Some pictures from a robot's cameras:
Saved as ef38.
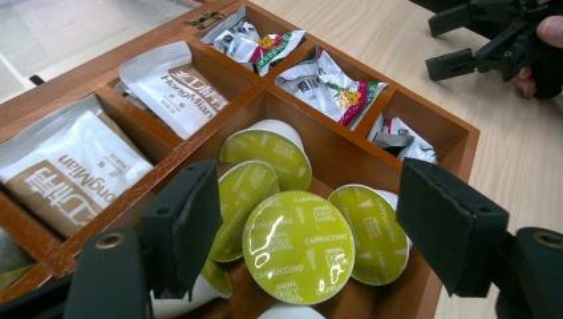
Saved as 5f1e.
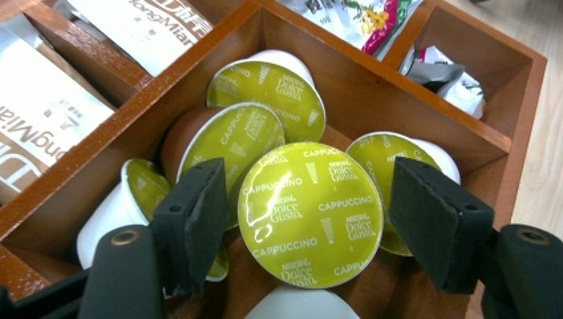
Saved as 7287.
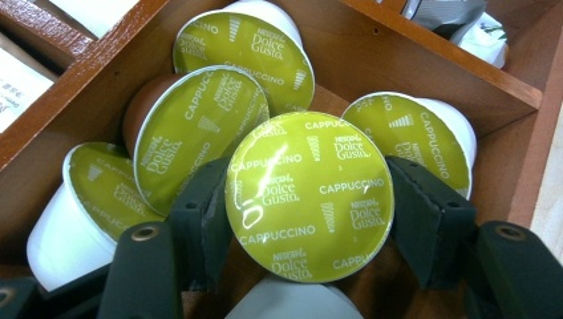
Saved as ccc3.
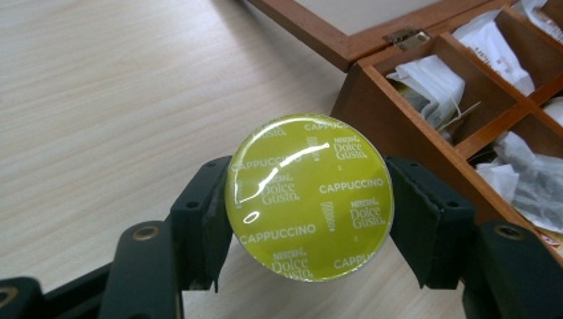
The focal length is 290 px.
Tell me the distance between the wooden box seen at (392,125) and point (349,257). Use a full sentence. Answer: Measured point to point, the wooden box seen at (392,125) and point (349,257) are 0.085 m apart.
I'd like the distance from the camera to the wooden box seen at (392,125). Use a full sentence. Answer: In camera coordinates, the wooden box seen at (392,125) has a depth of 0.143 m.
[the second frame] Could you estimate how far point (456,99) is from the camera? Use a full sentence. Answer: Relative to the camera, point (456,99) sits at a depth of 0.143 m.
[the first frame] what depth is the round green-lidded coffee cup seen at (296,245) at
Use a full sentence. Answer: The round green-lidded coffee cup seen at (296,245) appears at a camera distance of 0.133 m.
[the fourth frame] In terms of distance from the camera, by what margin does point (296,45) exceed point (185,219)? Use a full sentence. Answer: How much farther point (296,45) is than point (185,219) from the camera: 0.151 m.
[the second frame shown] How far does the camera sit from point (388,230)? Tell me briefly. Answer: From the lens, point (388,230) is about 0.124 m away.
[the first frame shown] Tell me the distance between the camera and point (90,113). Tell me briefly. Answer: The distance from the camera to point (90,113) is 0.145 m.
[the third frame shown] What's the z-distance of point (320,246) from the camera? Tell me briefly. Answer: The depth of point (320,246) is 0.075 m.
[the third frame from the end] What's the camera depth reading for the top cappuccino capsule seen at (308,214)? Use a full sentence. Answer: From where the picture was taken, the top cappuccino capsule seen at (308,214) is about 0.102 m away.
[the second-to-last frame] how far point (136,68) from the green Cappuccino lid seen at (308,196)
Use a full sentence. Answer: The distance from point (136,68) to the green Cappuccino lid seen at (308,196) is 0.067 m.
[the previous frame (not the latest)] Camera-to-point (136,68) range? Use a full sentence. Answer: The distance from the camera to point (136,68) comes out to 0.091 m.
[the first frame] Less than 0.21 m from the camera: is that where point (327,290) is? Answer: yes
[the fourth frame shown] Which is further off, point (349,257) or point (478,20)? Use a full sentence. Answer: Out of point (349,257) and point (478,20), the one further from the camera is point (478,20).
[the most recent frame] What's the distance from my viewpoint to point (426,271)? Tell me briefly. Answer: Looking through the camera, point (426,271) is about 0.073 m away.
